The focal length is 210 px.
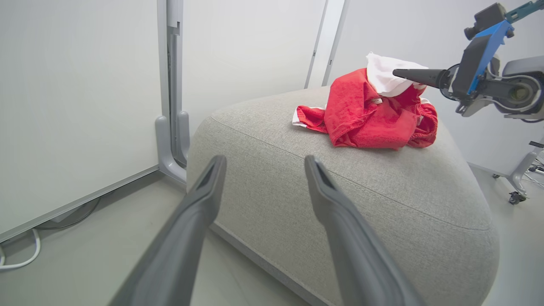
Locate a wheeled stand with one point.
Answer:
[517,184]

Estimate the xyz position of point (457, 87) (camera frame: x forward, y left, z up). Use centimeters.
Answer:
(24.5, -22.8, 7.3)

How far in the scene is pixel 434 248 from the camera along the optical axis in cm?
24.5

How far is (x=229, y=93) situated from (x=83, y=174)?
1.840ft

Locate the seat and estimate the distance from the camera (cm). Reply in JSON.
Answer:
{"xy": [380, 210], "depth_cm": 27.2}

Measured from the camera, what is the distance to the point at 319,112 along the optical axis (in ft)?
1.264

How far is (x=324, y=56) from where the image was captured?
1.362 m

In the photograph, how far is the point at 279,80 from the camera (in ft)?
3.961

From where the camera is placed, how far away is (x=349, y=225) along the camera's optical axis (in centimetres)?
6.3

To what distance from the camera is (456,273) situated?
0.784ft

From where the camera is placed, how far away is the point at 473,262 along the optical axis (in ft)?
0.774

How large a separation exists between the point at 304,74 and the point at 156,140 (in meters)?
1.138

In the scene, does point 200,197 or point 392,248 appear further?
point 392,248

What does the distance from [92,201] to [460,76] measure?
0.869 metres

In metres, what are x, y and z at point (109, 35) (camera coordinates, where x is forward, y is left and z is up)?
(0.436, 0.359, 0.247)

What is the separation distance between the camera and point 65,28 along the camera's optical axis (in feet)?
1.205

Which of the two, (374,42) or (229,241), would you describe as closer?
(229,241)

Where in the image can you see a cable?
(18,265)

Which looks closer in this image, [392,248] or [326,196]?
[326,196]

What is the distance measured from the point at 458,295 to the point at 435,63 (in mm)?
1141

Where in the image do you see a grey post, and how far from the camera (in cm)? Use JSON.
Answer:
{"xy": [172, 85], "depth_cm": 62.8}

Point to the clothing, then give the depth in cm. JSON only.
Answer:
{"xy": [369, 119], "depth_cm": 34.7}
